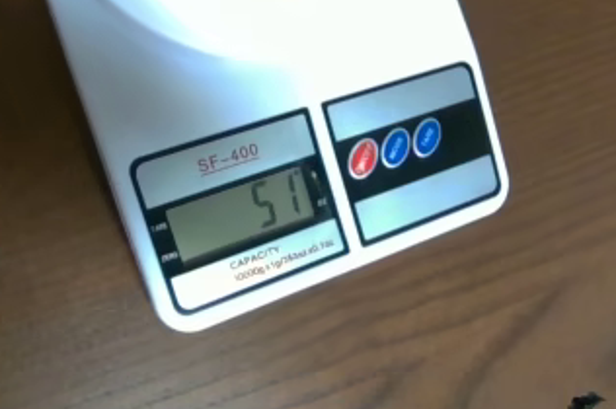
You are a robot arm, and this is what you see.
Q: Before I do anything, I need to know how wide the grey display at pixel 258,207 is. Reply in plain English.
A: Measured across, the grey display at pixel 258,207 comes to 1.8 centimeters.
Q: What size is the grey display at pixel 258,207 along its longest edge? Reply in plain English.
A: A ruler laid along the grey display at pixel 258,207 would read about 5.0 centimeters.
Q: So how far away from us is the scale at pixel 287,104 in this picture? Reply in plain English.
A: In camera coordinates, the scale at pixel 287,104 has a depth of 22.5 centimeters.
Q: At what distance from the camera does the grey display at pixel 258,207 appear? Reply in plain English.
A: In camera coordinates, the grey display at pixel 258,207 has a depth of 22.2 centimeters.
